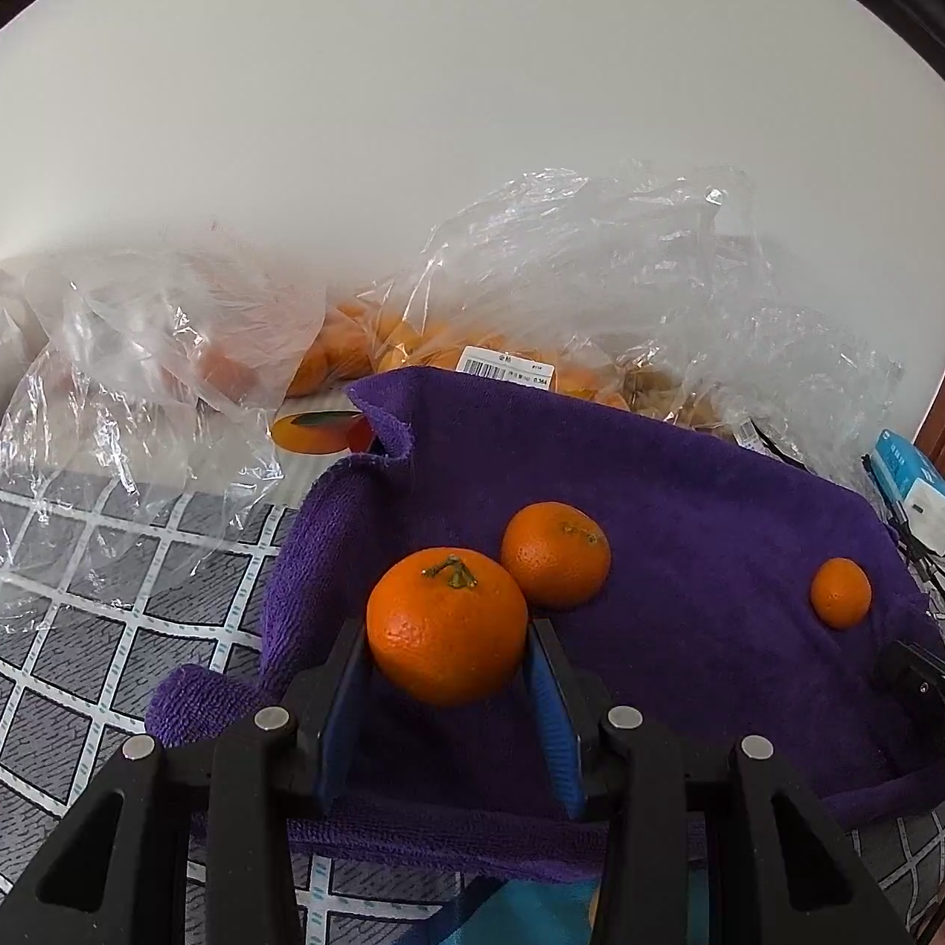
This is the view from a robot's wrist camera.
Which side is the large orange near x=447, y=617 on compared to the smaller orange near x=827, y=590 in the image, right or left?
left

which direction does the purple towel near x=704, y=630 have to move sideways to be centered in the pic?
left

Measured from the camera, is the purple towel near x=704, y=630 closer or farther than the large orange near x=447, y=617?
farther

